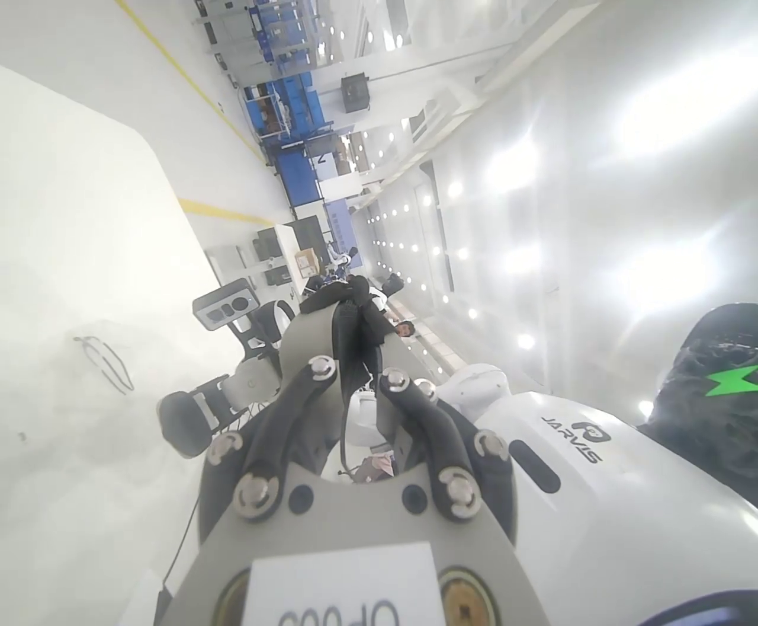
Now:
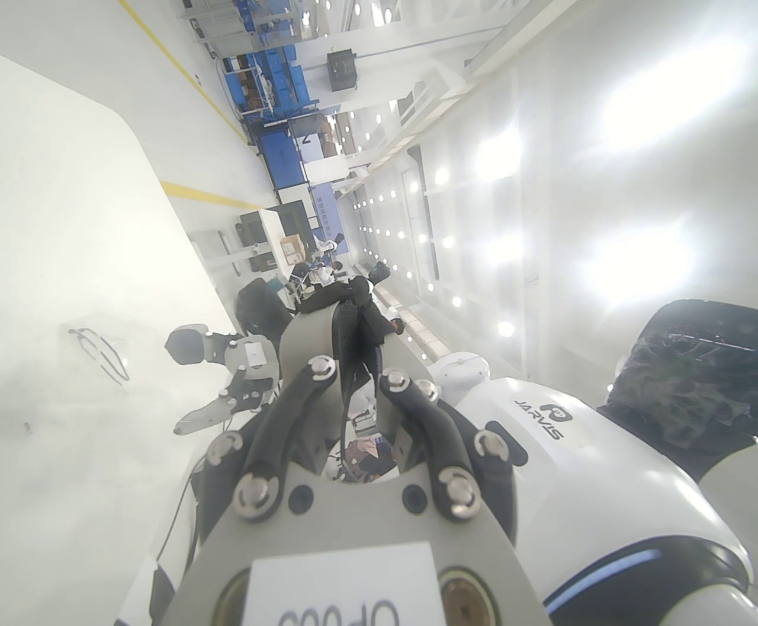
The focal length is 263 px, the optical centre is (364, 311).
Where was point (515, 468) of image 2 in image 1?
[545, 495]
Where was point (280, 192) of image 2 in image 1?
[297, 209]
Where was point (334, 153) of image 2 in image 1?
[348, 171]
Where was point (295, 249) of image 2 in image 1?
[309, 262]
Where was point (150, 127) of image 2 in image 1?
[175, 150]
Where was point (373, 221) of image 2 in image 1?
[387, 235]
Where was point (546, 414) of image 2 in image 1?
[579, 433]
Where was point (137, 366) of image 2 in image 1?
[143, 376]
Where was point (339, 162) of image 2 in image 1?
[352, 179]
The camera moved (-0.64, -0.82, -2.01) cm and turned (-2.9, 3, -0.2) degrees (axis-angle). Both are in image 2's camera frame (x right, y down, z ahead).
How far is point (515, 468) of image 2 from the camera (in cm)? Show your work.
In image 1: (545, 495)
Lens distortion: small
Without the rotation = (545, 495) rotated by (2.9, -3, 0.2) degrees = (519, 471)
Shift in x = 519 - 515 = 4 px, too small to triangulate
Depth ~ 32.6 cm
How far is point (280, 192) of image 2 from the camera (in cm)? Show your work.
In image 1: (297, 209)
Lens distortion: small
Without the rotation = (297, 209) rotated by (2.9, -3, 0.2) degrees = (281, 191)
Shift in x = 281 - 280 = 1 px, too small to triangulate
Depth ~ 573.4 cm
